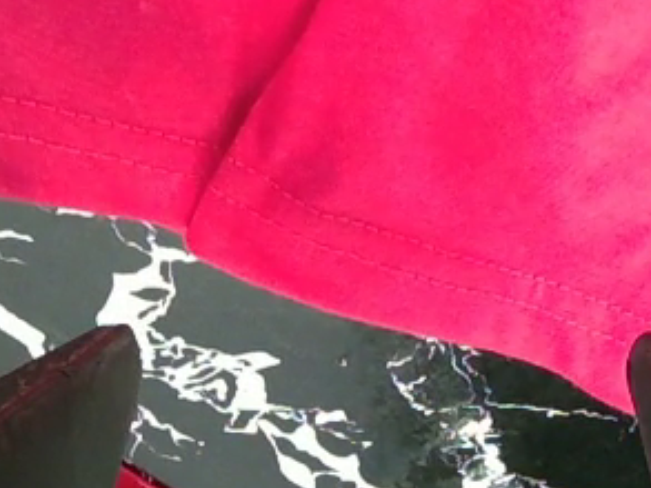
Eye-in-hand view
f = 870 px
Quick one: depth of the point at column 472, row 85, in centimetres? ~15.6 cm
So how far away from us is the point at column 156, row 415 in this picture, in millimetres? ~218 mm
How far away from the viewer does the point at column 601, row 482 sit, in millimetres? ~237 mm
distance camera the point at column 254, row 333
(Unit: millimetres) ~202 mm
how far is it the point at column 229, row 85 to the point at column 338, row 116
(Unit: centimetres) ~2.1 cm
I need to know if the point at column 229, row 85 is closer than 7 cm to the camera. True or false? false
